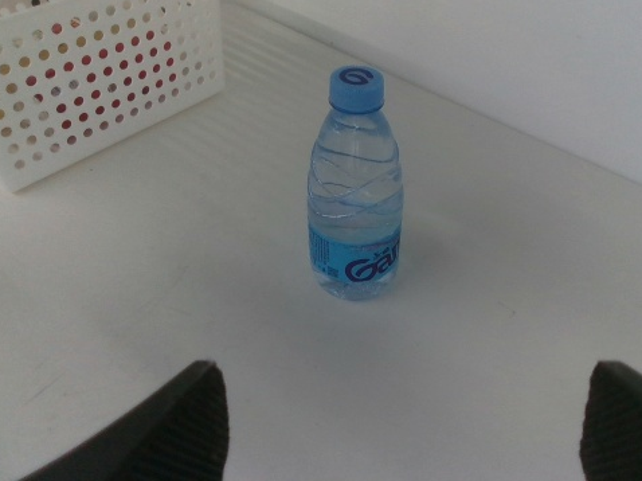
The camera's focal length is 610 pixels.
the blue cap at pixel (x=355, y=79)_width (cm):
3
